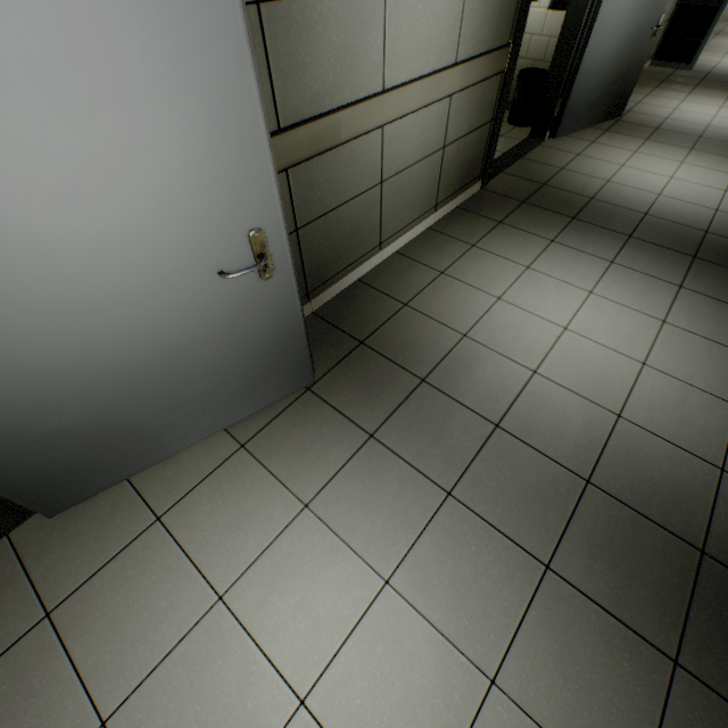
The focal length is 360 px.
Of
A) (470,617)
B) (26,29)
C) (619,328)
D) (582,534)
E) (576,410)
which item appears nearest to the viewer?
(26,29)

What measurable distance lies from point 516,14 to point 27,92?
3487 millimetres

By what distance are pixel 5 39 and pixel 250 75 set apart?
1.78 feet

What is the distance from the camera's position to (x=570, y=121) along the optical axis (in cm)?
457

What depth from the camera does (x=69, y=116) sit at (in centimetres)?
91

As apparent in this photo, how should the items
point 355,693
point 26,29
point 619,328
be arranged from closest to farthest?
point 26,29
point 355,693
point 619,328

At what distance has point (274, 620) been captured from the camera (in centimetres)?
149

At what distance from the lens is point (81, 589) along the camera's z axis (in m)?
1.57

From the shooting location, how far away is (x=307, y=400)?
7.13 ft

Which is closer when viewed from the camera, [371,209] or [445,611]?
[445,611]

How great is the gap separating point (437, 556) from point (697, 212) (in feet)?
13.6

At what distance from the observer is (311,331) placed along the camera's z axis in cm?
254

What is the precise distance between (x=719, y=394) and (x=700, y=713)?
5.41 ft

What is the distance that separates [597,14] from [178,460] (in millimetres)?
5621

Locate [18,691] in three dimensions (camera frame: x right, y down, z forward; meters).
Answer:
(-1.29, 1.22, 1.36)

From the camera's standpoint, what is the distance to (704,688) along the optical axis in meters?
1.34

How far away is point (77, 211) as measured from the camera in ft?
3.41

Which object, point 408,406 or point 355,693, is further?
point 408,406

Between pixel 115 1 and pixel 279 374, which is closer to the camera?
pixel 115 1

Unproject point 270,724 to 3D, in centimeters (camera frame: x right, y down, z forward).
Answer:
(-33, 128, 129)

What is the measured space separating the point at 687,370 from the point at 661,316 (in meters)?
0.49

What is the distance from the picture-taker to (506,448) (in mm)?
1957

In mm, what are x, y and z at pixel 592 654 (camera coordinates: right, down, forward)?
(880, 1121, 1404)
